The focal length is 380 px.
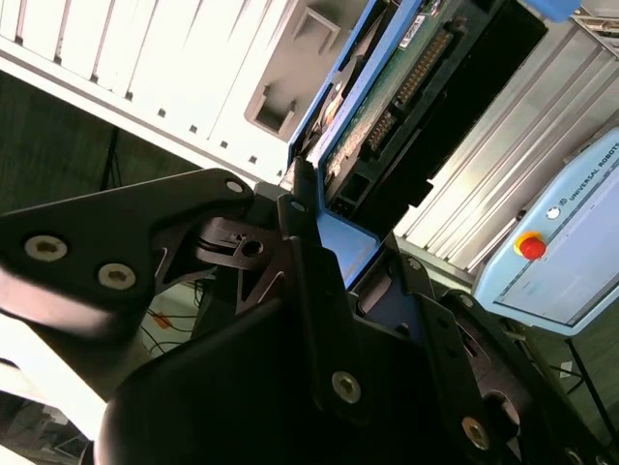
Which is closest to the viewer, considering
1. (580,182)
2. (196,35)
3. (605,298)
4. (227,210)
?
(227,210)

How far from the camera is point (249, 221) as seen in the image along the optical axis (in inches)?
4.27

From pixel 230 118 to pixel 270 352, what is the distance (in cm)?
42.2

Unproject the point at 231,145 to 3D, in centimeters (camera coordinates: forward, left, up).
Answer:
(47.3, 9.5, 10.4)

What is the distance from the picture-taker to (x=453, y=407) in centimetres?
7.5

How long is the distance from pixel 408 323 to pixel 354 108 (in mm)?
85

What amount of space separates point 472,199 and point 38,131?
1398mm

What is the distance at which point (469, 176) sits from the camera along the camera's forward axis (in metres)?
0.498

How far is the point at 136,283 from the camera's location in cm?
6.9

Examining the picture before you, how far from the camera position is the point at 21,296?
0.063 metres

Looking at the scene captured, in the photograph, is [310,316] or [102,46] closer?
[310,316]

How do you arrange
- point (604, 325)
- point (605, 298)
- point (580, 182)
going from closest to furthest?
point (580, 182), point (605, 298), point (604, 325)

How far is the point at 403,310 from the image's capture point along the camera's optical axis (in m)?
0.108

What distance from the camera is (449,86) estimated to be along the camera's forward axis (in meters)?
0.117

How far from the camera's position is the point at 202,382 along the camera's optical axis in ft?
0.202

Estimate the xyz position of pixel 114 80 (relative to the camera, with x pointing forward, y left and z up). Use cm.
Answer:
(43.1, 22.0, 16.9)

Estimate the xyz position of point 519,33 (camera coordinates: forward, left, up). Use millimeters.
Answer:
(109, -61, 57)

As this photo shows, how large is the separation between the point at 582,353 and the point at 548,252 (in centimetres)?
182.5

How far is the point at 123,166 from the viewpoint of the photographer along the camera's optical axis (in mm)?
1342

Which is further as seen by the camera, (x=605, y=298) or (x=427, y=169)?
(x=605, y=298)

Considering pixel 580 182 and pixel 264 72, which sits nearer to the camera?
pixel 264 72

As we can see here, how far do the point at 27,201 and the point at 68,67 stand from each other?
4.182 ft
